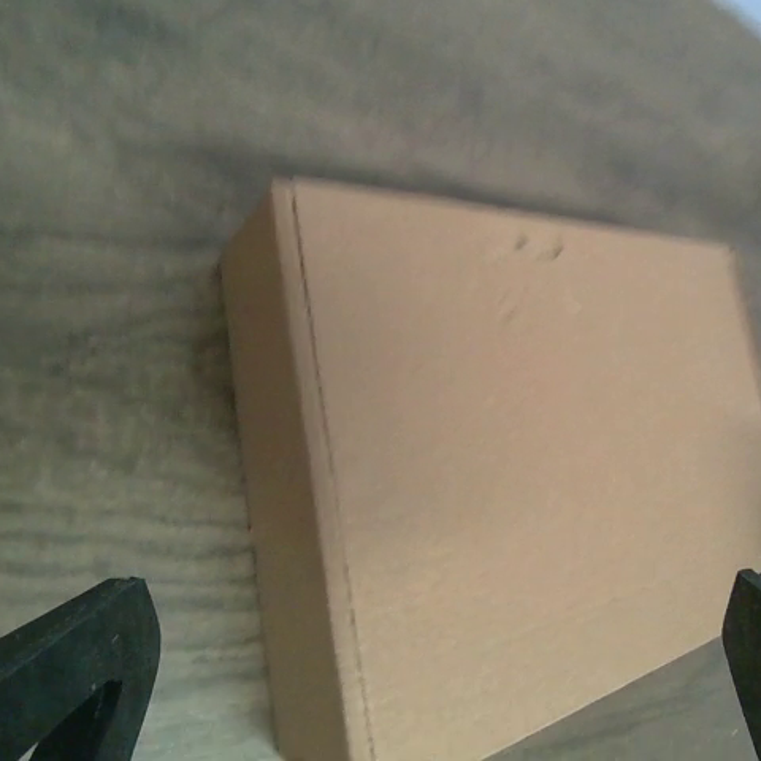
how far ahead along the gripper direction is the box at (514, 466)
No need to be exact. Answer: 4 in.
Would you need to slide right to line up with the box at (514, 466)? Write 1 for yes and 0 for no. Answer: 1
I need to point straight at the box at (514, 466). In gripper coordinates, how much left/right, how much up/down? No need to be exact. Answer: Right by 1 in; down by 2 in.
